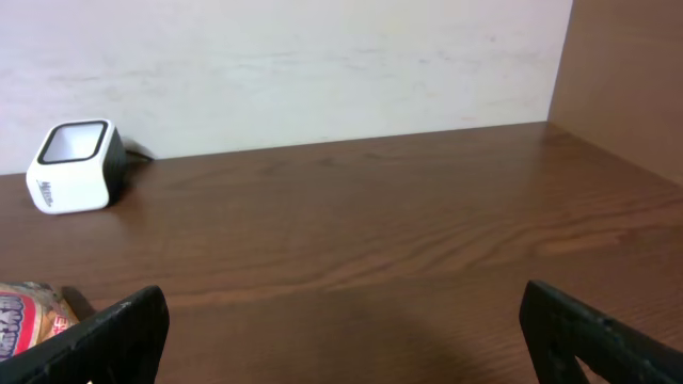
- How much farther forward along the approach axis is the snack bag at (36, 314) than the fingertips, in millimetres? Answer in a sentence.
- The fingertips would draw even with the snack bag after a forward move of 115 mm.
- Gripper needs to go left or right to reach the snack bag? Answer in a sentence.
- With respect to the fingers, the snack bag is located on the left.
